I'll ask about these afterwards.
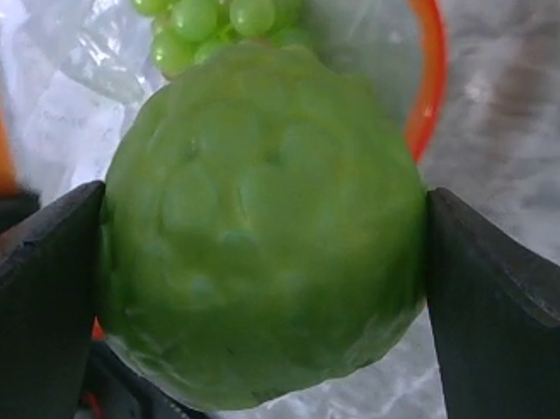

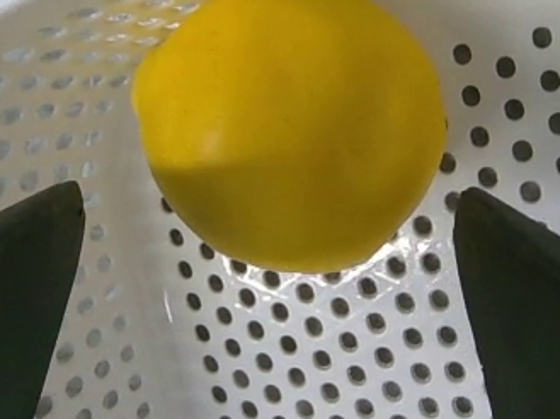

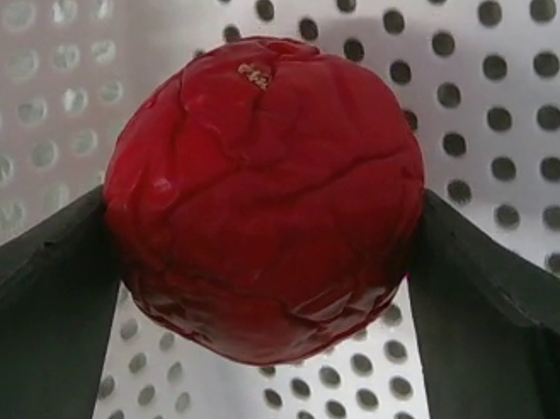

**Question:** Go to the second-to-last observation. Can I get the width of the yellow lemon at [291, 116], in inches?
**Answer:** roughly 2.7 inches

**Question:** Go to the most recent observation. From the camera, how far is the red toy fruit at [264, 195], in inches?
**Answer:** 4.4 inches, roughly.

